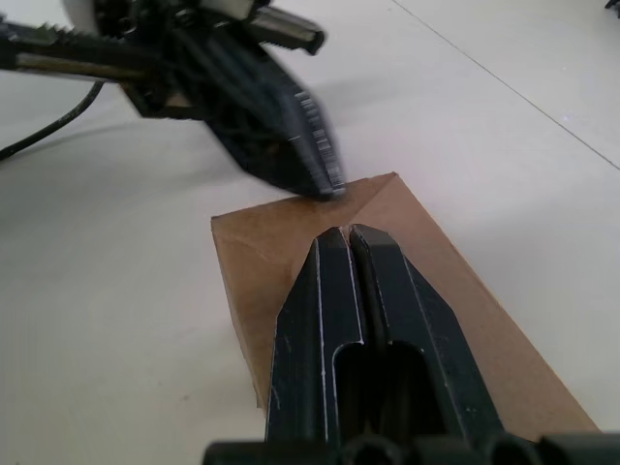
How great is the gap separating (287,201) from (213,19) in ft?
0.209

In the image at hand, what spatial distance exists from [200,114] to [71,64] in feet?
0.134

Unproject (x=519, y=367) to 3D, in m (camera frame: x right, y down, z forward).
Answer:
(0.049, 0.033, 0.090)

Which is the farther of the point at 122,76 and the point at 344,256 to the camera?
the point at 122,76

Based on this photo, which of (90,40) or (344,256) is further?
(90,40)

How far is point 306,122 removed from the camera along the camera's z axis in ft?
0.367

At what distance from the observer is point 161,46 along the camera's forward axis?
0.125 metres

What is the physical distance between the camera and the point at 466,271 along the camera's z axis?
0.111 metres

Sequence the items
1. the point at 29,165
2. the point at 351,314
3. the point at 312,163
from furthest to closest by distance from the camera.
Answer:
the point at 29,165 > the point at 312,163 > the point at 351,314

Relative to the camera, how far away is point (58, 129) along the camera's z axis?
0.779 feet

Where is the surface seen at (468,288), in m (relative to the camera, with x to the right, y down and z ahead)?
(0.043, 0.016, 0.106)

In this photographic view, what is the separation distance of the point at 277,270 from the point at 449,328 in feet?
0.189

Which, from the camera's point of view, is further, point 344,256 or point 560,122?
point 560,122

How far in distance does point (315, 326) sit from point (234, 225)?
66mm

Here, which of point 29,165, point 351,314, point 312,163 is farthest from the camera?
point 29,165

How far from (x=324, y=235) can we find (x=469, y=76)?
26.3 centimetres

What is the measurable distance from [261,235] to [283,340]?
0.196 ft

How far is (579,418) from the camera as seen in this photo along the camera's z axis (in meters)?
0.084

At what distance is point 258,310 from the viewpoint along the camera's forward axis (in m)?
0.105

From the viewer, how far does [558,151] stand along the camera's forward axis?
245 millimetres

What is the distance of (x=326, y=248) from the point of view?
0.080 meters

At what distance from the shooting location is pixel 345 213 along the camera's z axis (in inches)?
4.68

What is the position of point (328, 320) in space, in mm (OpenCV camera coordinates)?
(3, 15, 63)
